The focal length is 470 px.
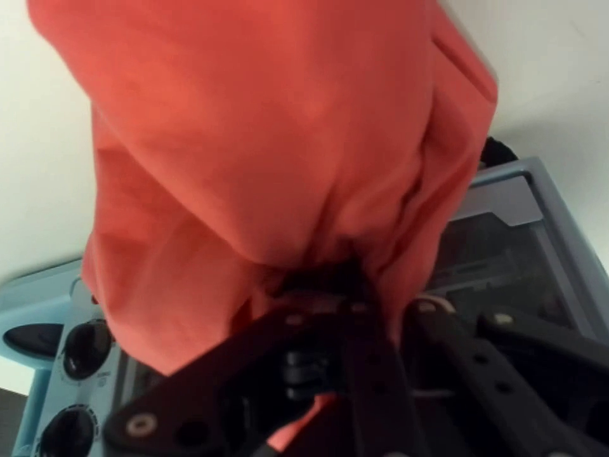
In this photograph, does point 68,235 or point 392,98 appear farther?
point 68,235

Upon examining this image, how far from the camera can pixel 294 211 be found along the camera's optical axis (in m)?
0.14

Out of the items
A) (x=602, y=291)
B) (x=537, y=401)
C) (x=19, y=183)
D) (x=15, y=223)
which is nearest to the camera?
(x=537, y=401)

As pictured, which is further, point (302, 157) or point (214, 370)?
point (302, 157)

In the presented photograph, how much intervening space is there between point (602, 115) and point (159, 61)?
0.853 feet

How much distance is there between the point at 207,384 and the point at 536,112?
256mm

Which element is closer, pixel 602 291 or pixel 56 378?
pixel 602 291

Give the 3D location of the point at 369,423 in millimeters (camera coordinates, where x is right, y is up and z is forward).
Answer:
(11, -32, 78)

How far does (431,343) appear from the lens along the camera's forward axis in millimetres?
111

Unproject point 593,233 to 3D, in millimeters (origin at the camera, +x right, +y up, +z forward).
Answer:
(224, -4, 378)

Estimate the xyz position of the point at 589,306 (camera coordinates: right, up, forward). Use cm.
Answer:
(12.4, -3.4, 21.2)

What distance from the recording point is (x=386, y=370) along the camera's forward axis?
0.312ft

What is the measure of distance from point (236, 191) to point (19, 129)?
18.3 centimetres

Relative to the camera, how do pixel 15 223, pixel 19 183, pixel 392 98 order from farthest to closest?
pixel 15 223
pixel 19 183
pixel 392 98

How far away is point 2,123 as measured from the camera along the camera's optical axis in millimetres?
249

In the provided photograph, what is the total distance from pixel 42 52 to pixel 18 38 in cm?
1.1

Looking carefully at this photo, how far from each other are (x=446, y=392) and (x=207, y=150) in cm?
9.4

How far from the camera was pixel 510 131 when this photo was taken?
11.26 inches

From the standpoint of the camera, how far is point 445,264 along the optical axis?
0.818 feet

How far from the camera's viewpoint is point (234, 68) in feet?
0.44

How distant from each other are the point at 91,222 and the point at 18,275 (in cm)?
11.0

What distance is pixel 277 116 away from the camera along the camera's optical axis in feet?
0.45

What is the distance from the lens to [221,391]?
0.307 ft
